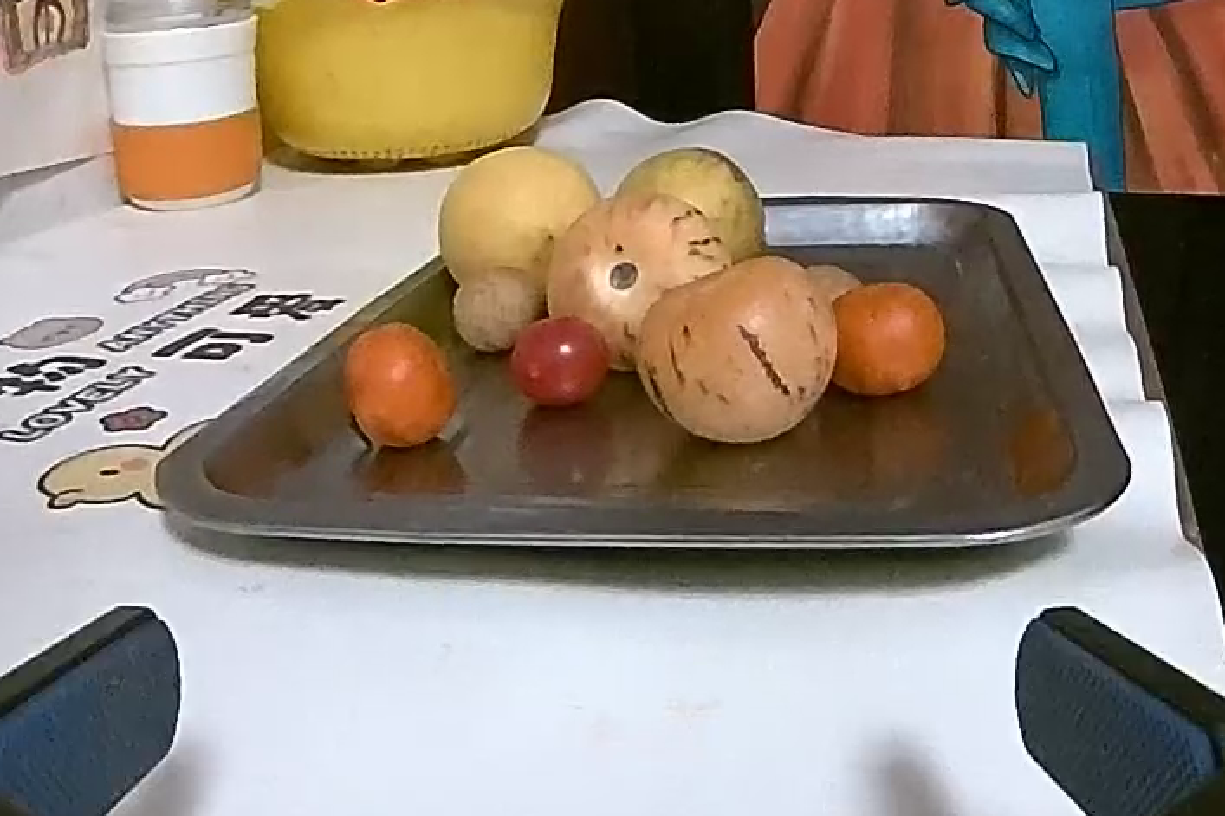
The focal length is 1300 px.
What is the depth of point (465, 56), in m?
0.672
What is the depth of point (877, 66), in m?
1.001
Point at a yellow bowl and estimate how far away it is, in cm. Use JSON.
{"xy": [432, 70], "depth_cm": 66.9}
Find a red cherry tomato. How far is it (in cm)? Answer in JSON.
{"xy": [558, 359], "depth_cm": 33.1}
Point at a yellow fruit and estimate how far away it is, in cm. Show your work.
Position in the image: (510, 203)
Endpoints: (461, 284), (551, 153)
Size in pixels = √((551 − 461)² + (284 − 153)²) = 159 px
Real size ≈ 5.1 cm
Depth = focal length × real size / size in pixels = 1300 × 5.1 / 159 = 41.7 cm
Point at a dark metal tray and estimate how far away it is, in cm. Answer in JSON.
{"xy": [991, 423], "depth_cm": 30.0}
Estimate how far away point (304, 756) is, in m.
0.189
